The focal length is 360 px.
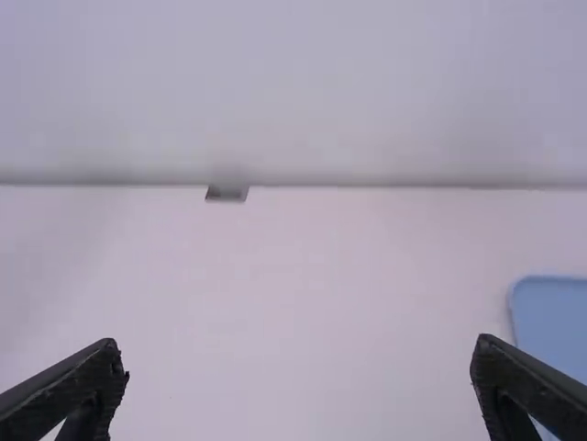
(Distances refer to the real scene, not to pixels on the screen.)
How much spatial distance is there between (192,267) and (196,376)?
14.0 centimetres

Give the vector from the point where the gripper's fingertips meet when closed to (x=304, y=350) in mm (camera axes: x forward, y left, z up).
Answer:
(287, -9, -99)

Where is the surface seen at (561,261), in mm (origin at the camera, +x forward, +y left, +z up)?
(406, -304, -42)

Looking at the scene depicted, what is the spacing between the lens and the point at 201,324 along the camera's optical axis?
0.415 meters

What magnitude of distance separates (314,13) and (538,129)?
0.308 m

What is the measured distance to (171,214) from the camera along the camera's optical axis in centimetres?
53.1

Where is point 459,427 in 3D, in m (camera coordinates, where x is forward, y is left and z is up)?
(0.320, -0.148, -0.182)

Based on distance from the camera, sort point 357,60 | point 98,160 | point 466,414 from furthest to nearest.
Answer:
point 98,160
point 357,60
point 466,414

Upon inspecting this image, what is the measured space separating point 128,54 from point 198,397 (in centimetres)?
40.4

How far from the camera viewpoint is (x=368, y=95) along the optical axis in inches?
17.23

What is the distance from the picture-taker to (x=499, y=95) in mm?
415

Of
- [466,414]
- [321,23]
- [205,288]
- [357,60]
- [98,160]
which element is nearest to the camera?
[466,414]

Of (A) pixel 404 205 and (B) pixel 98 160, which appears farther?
(B) pixel 98 160

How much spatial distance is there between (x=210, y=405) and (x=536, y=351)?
1.070 feet

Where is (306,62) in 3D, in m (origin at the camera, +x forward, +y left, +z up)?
(0.417, -0.014, 0.188)

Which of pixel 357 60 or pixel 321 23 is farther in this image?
pixel 357 60

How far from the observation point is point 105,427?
8.8cm

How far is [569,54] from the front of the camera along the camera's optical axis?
0.373 metres

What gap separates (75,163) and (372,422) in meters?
0.586

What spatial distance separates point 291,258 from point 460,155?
0.882 feet

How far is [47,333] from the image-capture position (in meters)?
0.433

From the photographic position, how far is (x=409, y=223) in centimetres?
46.8

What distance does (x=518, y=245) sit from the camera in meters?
0.426

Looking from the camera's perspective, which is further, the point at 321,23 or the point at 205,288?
the point at 205,288

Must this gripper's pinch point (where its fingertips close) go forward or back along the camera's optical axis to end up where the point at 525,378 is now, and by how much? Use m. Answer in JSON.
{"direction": "back", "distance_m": 0.022}

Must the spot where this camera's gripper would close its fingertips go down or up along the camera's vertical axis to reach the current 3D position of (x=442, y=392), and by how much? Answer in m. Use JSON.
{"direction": "down", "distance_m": 0.124}

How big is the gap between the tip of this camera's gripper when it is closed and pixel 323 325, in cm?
31.3
